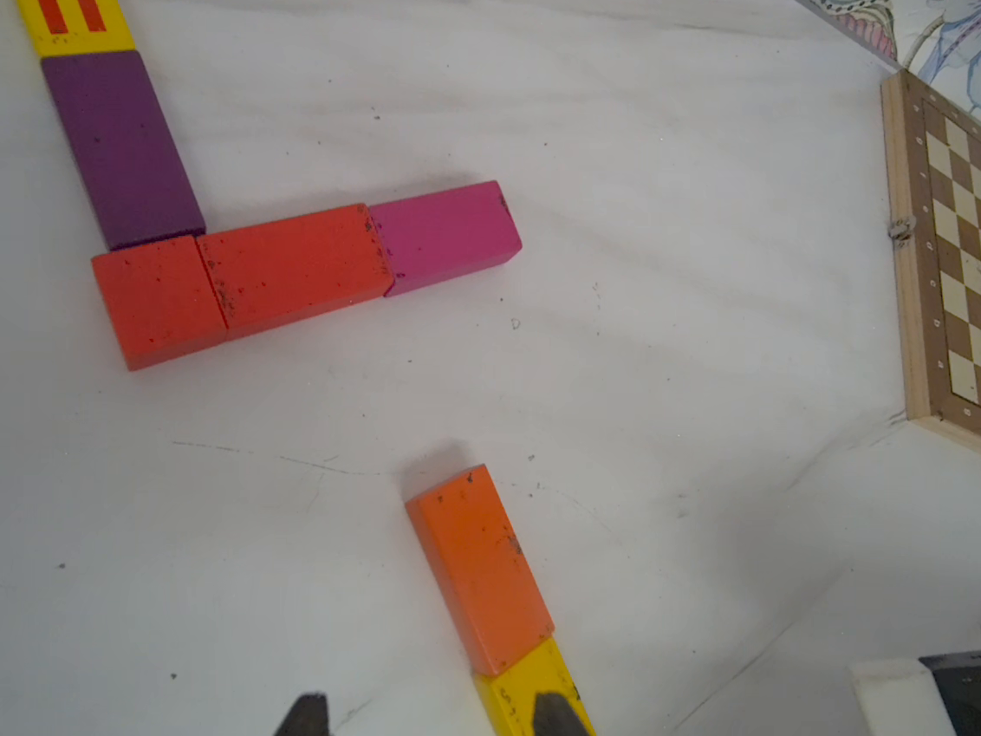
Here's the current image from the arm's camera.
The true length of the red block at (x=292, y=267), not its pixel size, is 0.06 m.
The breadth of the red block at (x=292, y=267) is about 0.03 m.
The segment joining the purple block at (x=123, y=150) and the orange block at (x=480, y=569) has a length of 0.17 m.
